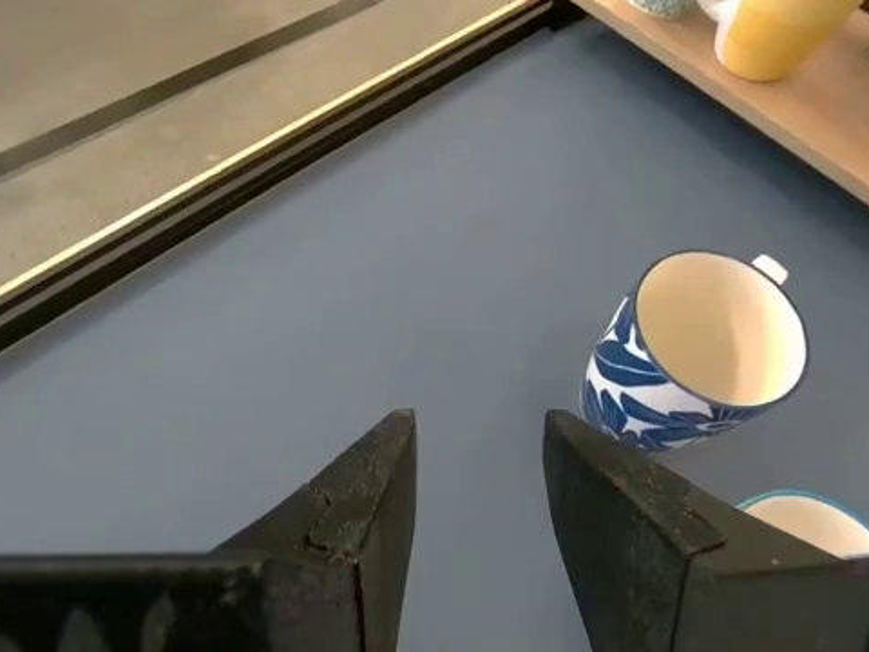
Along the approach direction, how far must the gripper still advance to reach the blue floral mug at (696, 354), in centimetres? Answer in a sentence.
Measured along the approach axis, the fingertips are short of the blue floral mug at (696, 354) by 18.7 cm.
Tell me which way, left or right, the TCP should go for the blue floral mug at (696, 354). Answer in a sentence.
Compared with the jaws, the blue floral mug at (696, 354) is off to the right.
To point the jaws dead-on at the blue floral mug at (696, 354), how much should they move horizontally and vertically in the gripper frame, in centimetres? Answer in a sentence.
Aligning the claw with the blue floral mug at (696, 354) in the gripper's own frame takes 12.9 cm right and 6.0 cm down.
